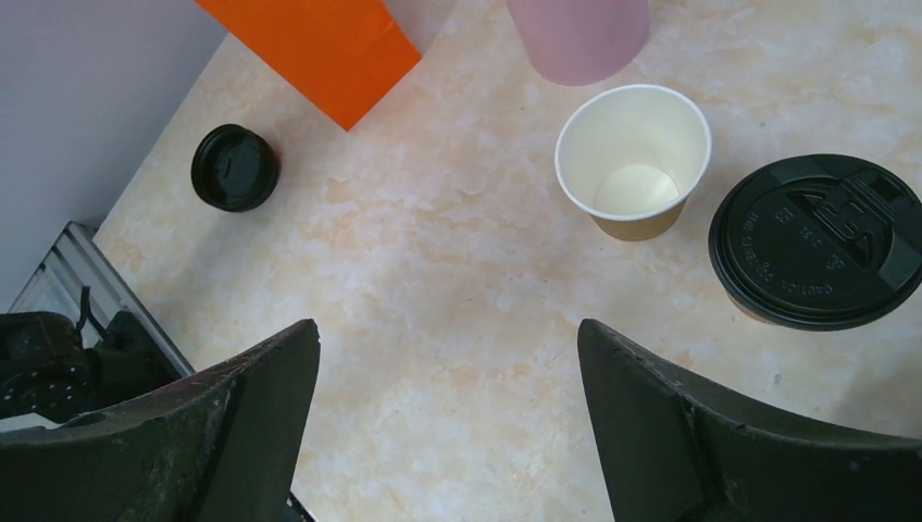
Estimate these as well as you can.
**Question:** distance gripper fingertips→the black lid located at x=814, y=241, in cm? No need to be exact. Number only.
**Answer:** 19

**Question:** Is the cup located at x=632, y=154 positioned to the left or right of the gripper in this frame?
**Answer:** right

